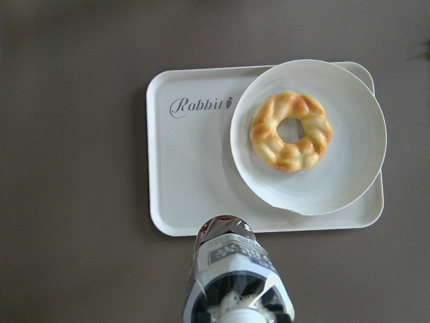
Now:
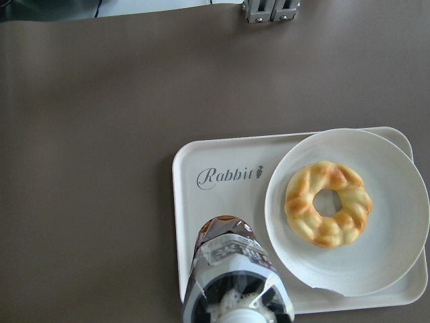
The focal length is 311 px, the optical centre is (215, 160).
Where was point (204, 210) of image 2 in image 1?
[176, 138]
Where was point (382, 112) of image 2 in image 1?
[348, 49]
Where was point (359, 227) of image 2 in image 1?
[318, 151]
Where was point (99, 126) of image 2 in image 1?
[79, 56]
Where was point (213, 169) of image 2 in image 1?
[186, 99]
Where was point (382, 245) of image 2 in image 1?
[342, 173]
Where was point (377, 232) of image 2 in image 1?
[338, 161]
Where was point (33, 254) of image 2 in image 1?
[14, 174]
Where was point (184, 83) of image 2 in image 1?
[160, 18]
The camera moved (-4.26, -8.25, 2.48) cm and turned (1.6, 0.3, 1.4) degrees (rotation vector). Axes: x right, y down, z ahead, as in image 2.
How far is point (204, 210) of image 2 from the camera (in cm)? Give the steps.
In image 1: (176, 138)
Lens distortion: small
Corrected for the turn = (176, 138) rotated by (-1.6, -0.3, -1.4) degrees = (174, 148)
Disparity in y = 148 - 210 = -62 px
Pixels from centre = 148 - 160 = -12 px
Depth = (focal length * move down - pixels from centre * move ahead) / disparity = (311 * (-8.25) - (-12) * 2.48) / (-62) = (-2565.75 - (-29.76)) / (-62) = -2535.99 / (-62) = 40.9 cm
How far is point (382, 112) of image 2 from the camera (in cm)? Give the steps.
In image 1: (348, 49)
Lens distortion: small
Corrected for the turn = (348, 49) rotated by (-1.6, -0.3, -1.4) degrees = (342, 56)
Disparity in y = 56 - 112 = -56 px
Pixels from centre = 56 - 160 = -104 px
Depth = (focal length * move down - pixels from centre * move ahead) / disparity = (311 * (-8.25) - (-104) * 2.48) / (-56) = (-2565.75 - (-257.92)) / (-56) = -2307.83 / (-56) = 41.2 cm
